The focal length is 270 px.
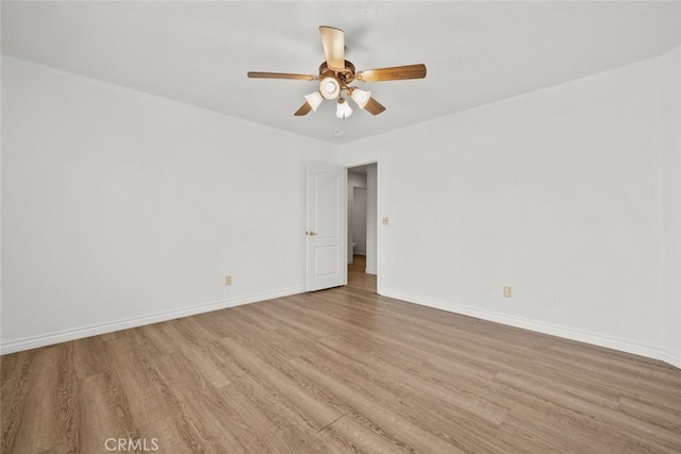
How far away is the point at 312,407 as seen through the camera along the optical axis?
5.45ft

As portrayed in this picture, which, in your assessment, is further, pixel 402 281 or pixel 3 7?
pixel 402 281

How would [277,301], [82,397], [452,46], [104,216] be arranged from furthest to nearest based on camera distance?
[277,301] > [104,216] > [452,46] > [82,397]

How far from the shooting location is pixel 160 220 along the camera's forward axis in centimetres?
307

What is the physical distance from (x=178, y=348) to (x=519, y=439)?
8.42 ft

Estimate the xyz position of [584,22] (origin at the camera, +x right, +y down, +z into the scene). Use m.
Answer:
(1.66, -1.39, 1.86)

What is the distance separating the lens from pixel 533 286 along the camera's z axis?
9.34 ft

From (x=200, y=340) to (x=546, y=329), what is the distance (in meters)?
3.39

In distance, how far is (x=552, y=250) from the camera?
2.73 metres

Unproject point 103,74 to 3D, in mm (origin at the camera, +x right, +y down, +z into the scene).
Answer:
(-2218, -1425, 2574)

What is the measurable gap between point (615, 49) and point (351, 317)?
335 cm

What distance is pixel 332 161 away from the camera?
483 cm

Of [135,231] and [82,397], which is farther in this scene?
[135,231]

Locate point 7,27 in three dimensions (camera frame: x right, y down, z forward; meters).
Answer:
(-2.37, -1.42, 1.96)

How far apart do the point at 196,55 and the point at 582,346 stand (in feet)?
13.8

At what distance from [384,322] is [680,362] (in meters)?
2.31

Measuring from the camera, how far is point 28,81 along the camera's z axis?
238cm

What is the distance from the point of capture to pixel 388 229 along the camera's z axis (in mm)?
4168

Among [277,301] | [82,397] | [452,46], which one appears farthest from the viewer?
[277,301]

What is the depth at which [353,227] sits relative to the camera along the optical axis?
8781 millimetres

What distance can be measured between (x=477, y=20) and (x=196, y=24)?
1.92 m

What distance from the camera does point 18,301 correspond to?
92.4 inches

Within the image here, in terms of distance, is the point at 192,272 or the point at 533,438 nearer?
the point at 533,438
